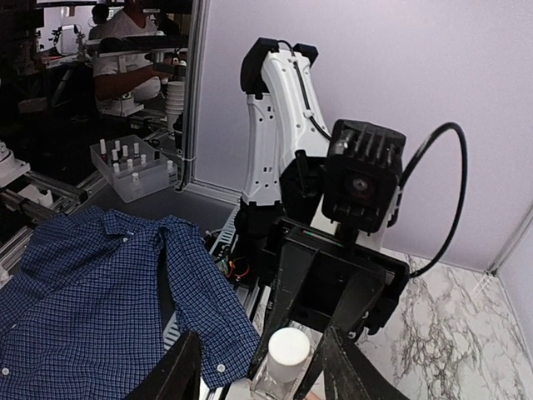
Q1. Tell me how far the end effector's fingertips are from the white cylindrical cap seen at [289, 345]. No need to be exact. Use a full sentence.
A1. The white cylindrical cap seen at [289, 345] lies roughly 1 centimetre from the fingertips.

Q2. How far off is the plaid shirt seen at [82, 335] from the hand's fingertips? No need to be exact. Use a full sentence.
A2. The gap from the gripper tips to the plaid shirt is around 44 centimetres.

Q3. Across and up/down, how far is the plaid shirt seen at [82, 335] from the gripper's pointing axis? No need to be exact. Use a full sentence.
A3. The alignment correction needed for the plaid shirt seen at [82, 335] in gripper coordinates is 29 centimetres left and 28 centimetres down.

